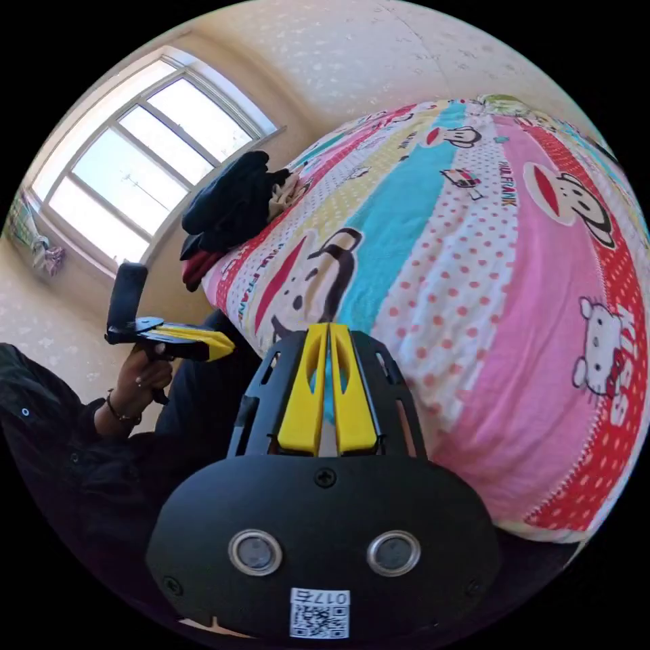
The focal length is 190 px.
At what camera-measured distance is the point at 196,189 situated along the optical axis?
0.920 meters

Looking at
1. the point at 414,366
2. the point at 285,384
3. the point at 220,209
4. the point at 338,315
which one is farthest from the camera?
the point at 220,209

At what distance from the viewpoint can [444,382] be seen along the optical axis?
0.315 ft

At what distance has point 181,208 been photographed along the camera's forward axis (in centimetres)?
90.2

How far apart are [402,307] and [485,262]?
0.076 meters

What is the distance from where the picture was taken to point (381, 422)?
64mm

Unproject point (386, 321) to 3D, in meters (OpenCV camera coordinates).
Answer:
(0.045, -0.007, 0.135)

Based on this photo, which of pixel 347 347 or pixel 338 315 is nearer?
pixel 347 347

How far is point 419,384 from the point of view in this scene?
0.104 m

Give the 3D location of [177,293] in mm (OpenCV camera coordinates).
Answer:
(-993, -256, 1031)

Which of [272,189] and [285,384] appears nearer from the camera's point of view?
[285,384]

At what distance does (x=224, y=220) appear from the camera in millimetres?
371

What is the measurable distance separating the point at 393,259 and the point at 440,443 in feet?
0.475

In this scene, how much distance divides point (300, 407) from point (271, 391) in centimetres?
1.5

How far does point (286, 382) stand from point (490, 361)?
0.114 meters

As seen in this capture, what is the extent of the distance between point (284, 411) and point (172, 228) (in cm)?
148.5

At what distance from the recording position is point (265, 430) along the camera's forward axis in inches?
2.43

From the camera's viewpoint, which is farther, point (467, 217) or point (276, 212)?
point (276, 212)

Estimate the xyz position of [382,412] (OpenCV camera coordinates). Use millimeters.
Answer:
(22, 31, 67)

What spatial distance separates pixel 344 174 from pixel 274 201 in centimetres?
18.1

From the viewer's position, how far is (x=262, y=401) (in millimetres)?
72

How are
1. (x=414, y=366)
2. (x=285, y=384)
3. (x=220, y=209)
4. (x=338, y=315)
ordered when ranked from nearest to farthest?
(x=285, y=384)
(x=414, y=366)
(x=338, y=315)
(x=220, y=209)

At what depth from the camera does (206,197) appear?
0.322 m
